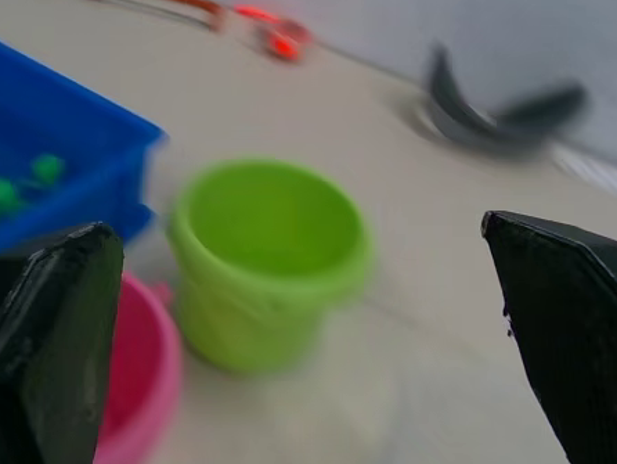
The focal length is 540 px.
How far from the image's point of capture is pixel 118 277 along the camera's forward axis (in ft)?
0.317

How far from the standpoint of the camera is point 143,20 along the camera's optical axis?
2.088 feet

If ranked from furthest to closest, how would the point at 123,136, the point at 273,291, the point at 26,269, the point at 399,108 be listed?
the point at 399,108 → the point at 123,136 → the point at 273,291 → the point at 26,269

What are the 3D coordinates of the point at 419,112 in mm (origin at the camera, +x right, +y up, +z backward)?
(126, 136, -624)

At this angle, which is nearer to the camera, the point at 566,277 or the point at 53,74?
the point at 566,277

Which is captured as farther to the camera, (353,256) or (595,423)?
(353,256)

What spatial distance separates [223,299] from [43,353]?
0.208 metres

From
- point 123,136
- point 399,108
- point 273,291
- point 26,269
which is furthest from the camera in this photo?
point 399,108

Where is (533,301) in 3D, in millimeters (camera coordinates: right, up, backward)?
(35, -11, -87)

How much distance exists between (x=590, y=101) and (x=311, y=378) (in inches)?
19.10

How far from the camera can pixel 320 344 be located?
1.110ft

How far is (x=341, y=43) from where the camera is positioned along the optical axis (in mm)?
671

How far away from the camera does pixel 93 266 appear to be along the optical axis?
3.13 inches

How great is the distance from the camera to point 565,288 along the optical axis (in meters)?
0.077

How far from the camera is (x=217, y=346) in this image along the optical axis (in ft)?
0.975

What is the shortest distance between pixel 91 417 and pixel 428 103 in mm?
571

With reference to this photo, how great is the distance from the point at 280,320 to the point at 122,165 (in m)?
0.132

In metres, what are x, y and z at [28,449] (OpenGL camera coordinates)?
(-0.032, -0.025, -0.060)

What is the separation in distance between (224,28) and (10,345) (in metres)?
0.662

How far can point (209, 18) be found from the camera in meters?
0.666

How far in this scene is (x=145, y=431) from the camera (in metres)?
0.195

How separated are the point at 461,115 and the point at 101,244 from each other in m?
0.539

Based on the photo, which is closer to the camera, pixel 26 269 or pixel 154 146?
pixel 26 269
